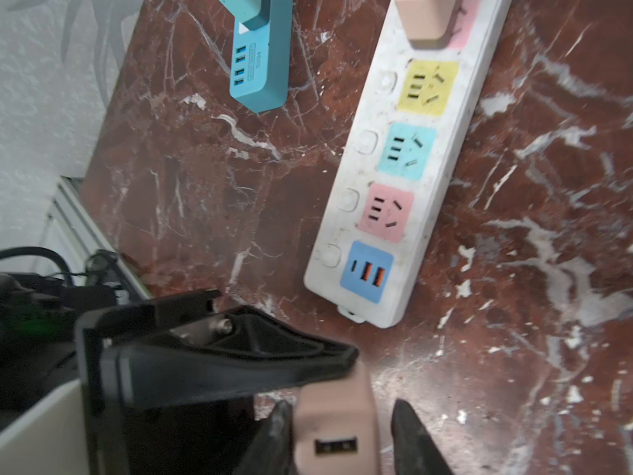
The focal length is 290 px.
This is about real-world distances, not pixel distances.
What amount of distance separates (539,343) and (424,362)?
0.246 feet

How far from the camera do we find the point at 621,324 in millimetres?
155

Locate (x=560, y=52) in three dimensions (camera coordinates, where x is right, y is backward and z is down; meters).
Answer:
(0.160, -0.184, -0.113)

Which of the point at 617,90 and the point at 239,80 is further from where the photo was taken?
the point at 239,80

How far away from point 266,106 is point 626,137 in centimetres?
28.6

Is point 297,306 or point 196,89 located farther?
point 196,89

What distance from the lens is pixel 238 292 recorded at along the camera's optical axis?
0.321 m

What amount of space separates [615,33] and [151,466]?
12.53 inches

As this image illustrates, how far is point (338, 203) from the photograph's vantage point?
22.7 cm

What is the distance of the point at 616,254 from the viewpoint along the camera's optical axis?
15.9cm

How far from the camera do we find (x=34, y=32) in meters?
0.490

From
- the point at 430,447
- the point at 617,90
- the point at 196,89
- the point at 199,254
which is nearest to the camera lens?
the point at 430,447

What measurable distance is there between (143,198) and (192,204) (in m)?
0.110

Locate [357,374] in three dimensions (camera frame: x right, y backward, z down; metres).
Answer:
(0.014, -0.100, 0.044)

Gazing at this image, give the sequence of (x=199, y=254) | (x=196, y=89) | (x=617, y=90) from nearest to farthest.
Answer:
(x=617, y=90)
(x=199, y=254)
(x=196, y=89)

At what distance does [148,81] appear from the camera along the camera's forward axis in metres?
0.458

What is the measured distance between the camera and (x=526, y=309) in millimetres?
180

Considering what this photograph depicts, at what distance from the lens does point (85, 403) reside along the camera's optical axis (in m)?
0.109

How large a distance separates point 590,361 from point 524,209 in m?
0.093

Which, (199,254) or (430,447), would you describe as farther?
(199,254)

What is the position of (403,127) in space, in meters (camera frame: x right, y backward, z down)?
(0.062, -0.206, -0.073)

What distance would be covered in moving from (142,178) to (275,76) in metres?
0.263

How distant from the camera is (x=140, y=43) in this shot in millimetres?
479
